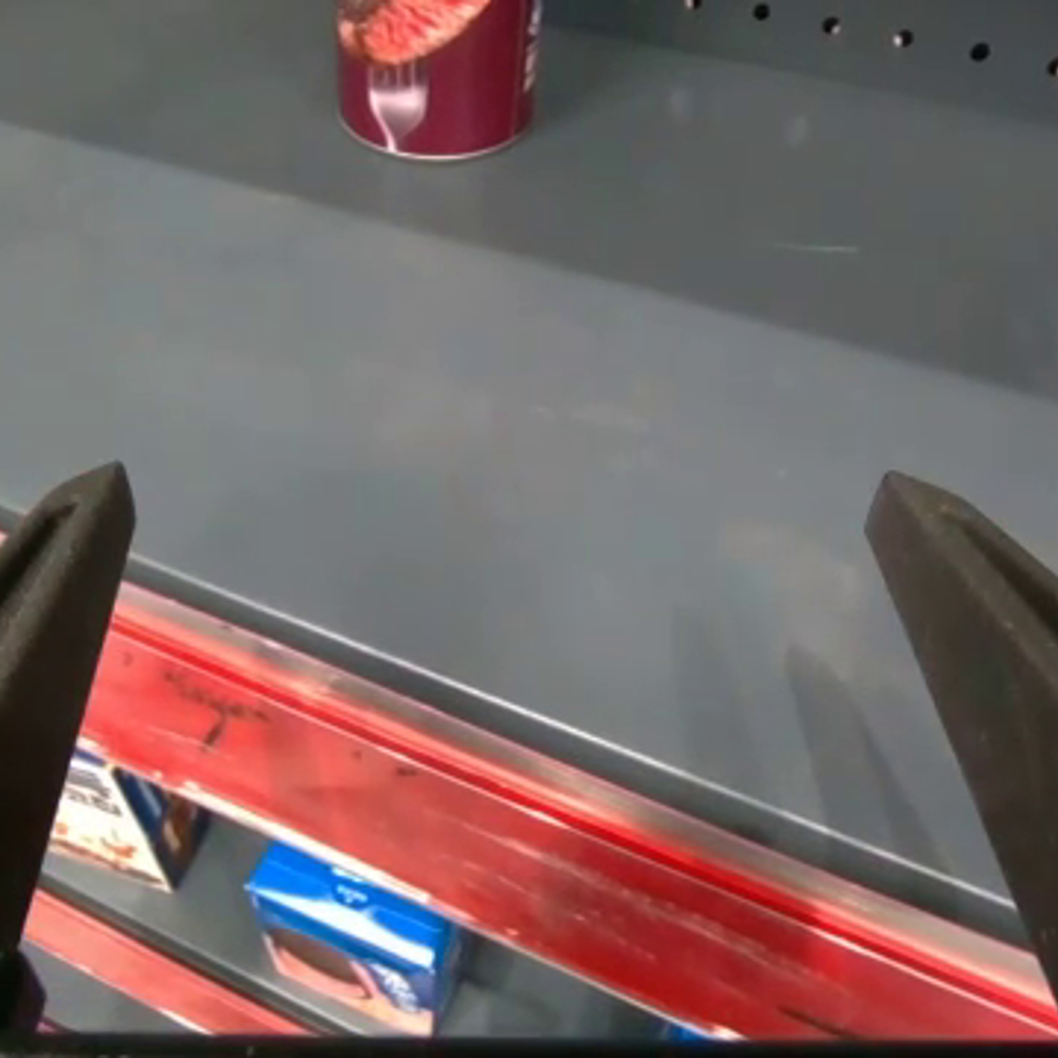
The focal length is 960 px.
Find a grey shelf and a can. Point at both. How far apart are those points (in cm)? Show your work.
Grey shelf: pixel (618, 383), depth ≈ 21.0 cm
Can: pixel (439, 66), depth ≈ 26.6 cm
Gap across the image ≈ 10.4 cm
Depth gap = 26.6 - 21.0 = 5.6 cm
Distance = sqrt(gap across the image^2 + depth gap^2) = sqrt(10.4^2 + 5.6^2) = 11.8 cm
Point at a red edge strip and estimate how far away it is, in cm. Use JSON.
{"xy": [386, 794], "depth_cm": 16.9}
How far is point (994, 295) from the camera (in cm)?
22.4
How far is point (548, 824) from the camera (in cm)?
15.6
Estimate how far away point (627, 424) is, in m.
0.202
